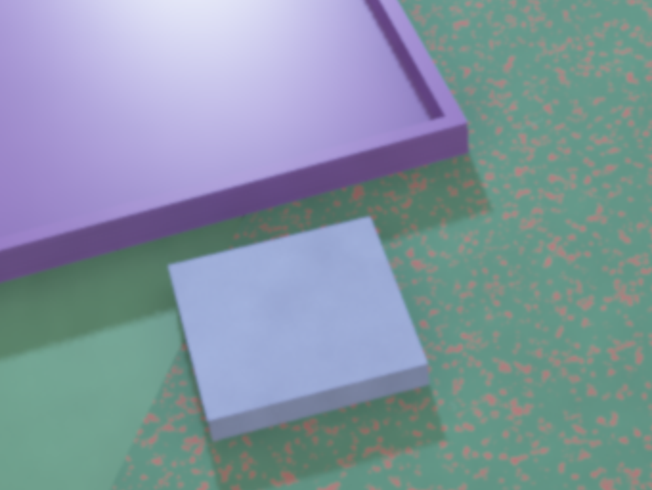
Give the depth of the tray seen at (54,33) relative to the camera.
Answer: 61.5 cm.
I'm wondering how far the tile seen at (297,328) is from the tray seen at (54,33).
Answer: 19.2 cm.
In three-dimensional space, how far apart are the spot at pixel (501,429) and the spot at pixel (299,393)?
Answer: 6.1 cm.
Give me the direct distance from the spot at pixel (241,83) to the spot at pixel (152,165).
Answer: 5.1 cm.
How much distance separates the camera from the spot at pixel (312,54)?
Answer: 59.1 cm.
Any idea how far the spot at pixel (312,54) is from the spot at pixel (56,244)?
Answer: 12.9 cm.
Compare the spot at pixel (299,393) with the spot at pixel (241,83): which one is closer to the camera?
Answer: The spot at pixel (299,393).
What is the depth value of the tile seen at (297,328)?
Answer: 48.5 cm.
